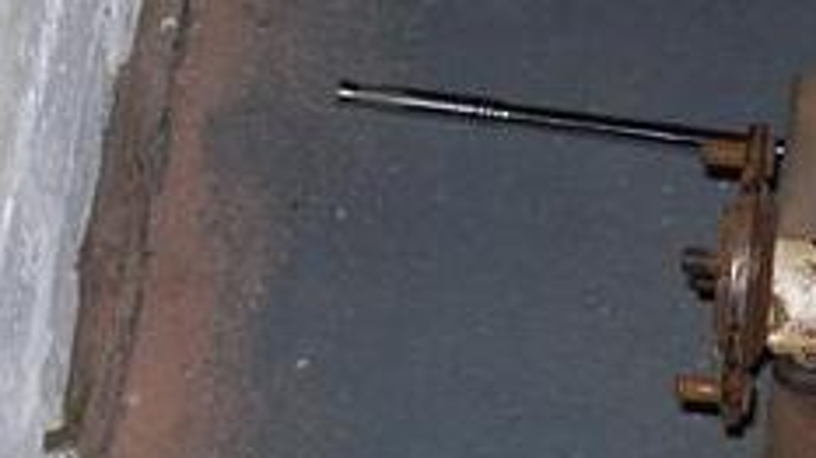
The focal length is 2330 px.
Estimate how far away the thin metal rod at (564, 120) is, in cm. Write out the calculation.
Opposite edges: (334, 90), (742, 142)
Real span ≈ 24.9 cm
Span in pixels = √((742 − 334)² + (142 − 90)²) = 411 px
Depth = focal length × real span / span in pixels = 2330 × 24.9 / 411 = 141.2 cm
